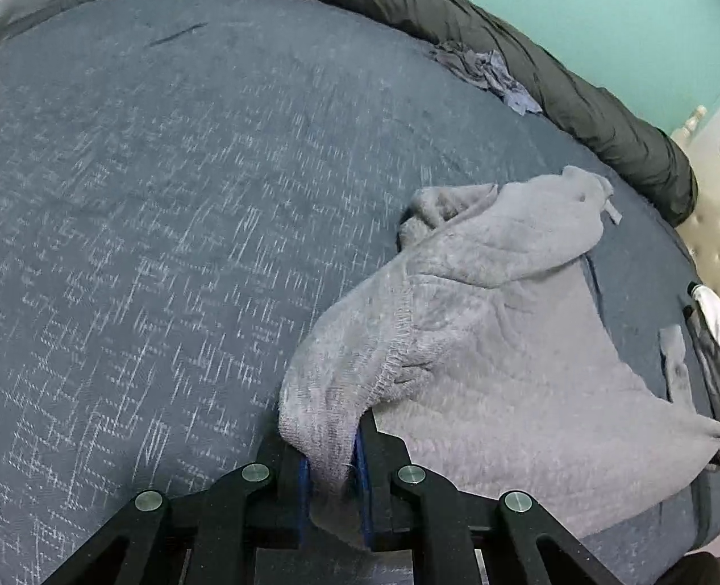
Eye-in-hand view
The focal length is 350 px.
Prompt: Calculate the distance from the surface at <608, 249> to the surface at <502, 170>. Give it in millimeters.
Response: 276 millimetres

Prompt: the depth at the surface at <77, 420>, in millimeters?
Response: 110 millimetres

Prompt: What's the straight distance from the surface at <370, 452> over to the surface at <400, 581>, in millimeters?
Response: 117 millimetres

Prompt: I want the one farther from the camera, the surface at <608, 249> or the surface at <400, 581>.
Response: The surface at <608, 249>

